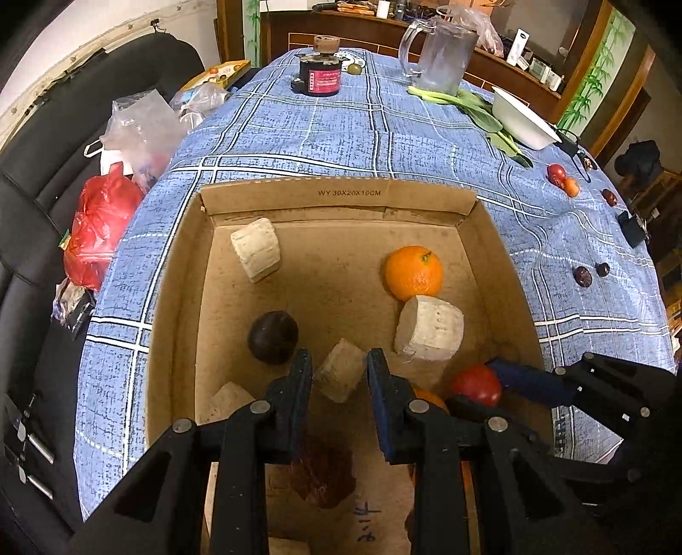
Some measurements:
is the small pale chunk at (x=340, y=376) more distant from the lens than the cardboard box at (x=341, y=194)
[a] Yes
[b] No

b

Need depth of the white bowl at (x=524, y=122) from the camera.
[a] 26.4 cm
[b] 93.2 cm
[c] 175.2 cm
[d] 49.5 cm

a

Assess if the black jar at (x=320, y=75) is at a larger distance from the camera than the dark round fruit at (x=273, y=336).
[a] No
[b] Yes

b

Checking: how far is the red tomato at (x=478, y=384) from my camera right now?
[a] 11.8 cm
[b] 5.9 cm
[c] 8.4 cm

a

